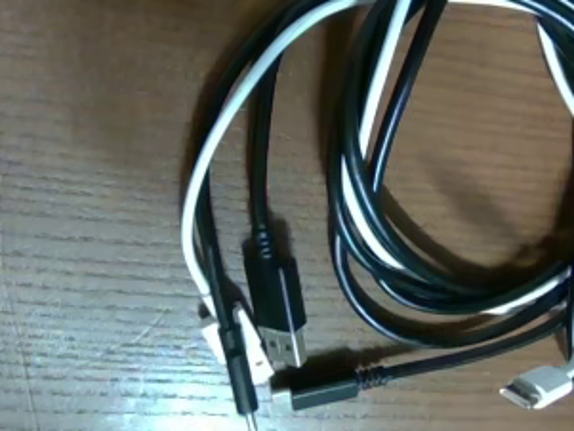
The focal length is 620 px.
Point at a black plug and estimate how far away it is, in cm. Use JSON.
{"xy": [275, 292], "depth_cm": 17.5}
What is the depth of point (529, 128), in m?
0.193
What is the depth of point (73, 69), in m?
0.153
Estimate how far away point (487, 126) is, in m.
0.189
